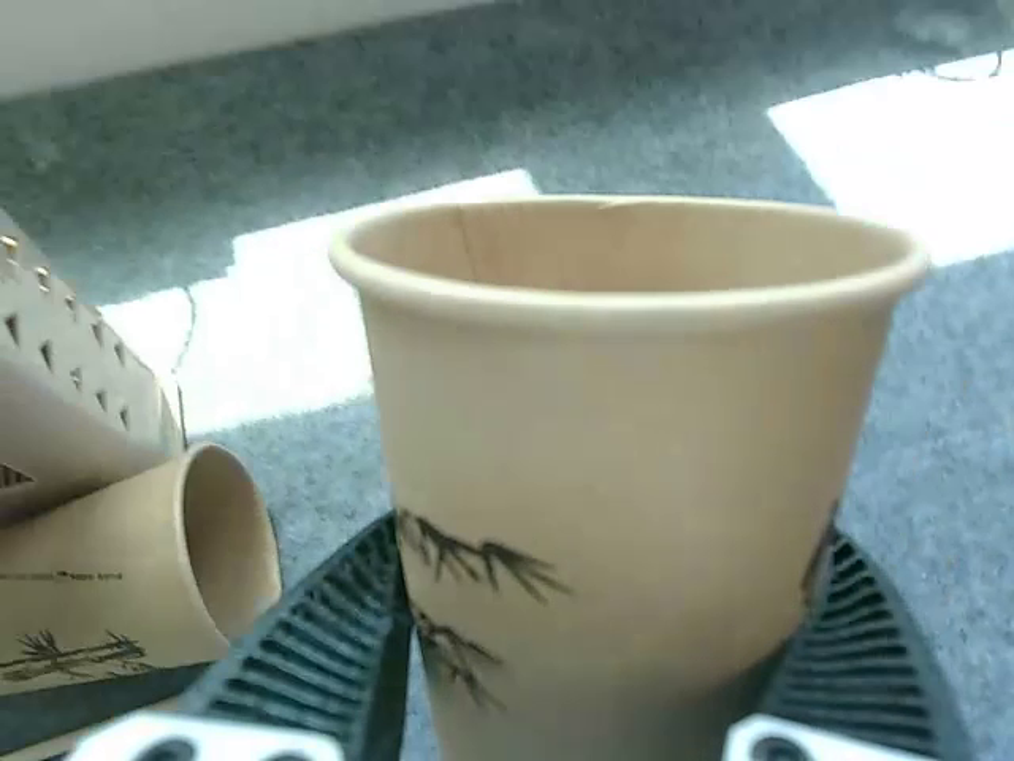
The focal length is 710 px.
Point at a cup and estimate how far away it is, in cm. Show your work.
Pixel: (138, 577)
Endpoints: (114, 484), (147, 670)
Size in pixels = √((147 - 114)² + (670 - 484)²) = 189 px
Physical size ≈ 6.0 cm
Depth = focal length · physical size / size in pixels = 710 · 6.0 / 189 = 22.5 cm
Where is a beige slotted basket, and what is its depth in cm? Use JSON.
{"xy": [89, 420], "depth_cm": 23.0}
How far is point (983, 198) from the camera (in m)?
0.370
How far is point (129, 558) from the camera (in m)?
0.217
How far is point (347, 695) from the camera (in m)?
0.082
